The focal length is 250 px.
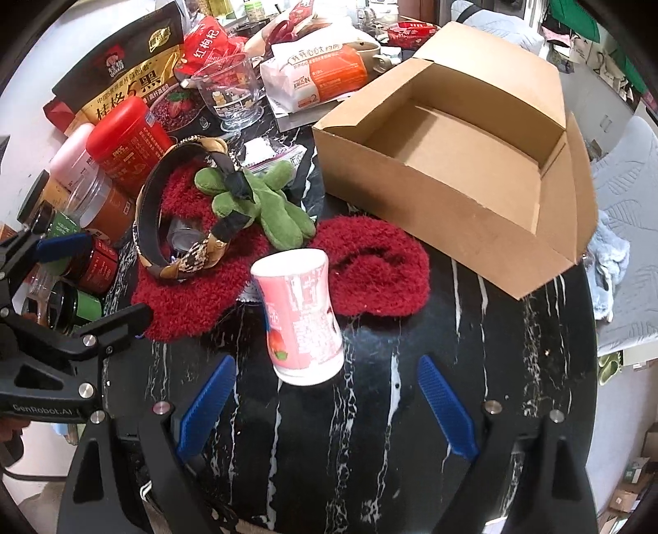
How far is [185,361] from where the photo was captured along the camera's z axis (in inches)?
8.64

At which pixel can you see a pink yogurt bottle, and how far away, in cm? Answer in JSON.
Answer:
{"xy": [300, 316], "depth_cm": 14.8}

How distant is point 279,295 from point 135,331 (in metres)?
0.083

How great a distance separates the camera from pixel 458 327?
0.637 feet

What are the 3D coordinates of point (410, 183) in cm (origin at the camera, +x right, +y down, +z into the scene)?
(6.4, -7.3, 17.4)

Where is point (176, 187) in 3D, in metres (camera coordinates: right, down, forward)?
(-0.142, -0.088, 0.198)

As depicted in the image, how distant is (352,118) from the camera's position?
7.08 inches

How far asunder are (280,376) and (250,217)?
109 mm

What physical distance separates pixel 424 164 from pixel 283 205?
0.180 meters

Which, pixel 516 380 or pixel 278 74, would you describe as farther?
pixel 278 74

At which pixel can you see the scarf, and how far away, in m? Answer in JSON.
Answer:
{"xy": [374, 271], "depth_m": 0.185}

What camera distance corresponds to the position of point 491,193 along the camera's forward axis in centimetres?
23.2

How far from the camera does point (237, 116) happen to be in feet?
1.048

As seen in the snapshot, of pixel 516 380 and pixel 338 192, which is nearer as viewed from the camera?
pixel 516 380

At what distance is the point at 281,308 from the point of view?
0.483 ft

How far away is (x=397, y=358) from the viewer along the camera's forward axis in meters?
0.194

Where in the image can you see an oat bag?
(119, 78)

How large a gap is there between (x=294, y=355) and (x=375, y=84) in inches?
10.43

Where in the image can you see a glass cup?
(230, 95)

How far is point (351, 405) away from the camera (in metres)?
0.186
